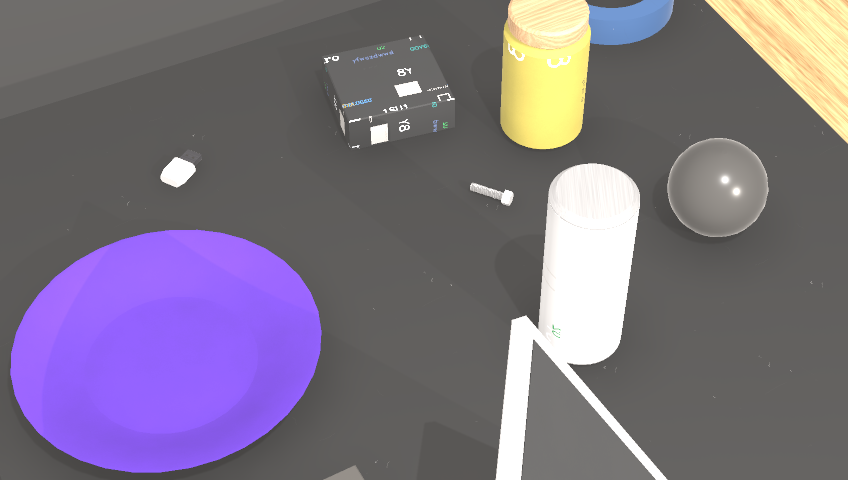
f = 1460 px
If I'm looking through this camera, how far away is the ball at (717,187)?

95.5 cm

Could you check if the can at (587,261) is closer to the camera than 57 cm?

No

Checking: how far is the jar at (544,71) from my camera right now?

100.0 cm

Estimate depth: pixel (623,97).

109.9 cm

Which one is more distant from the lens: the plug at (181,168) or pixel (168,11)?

Pixel (168,11)

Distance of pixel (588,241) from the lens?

83.9 cm

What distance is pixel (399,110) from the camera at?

104.9 cm

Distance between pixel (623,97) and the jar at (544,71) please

12.0 cm

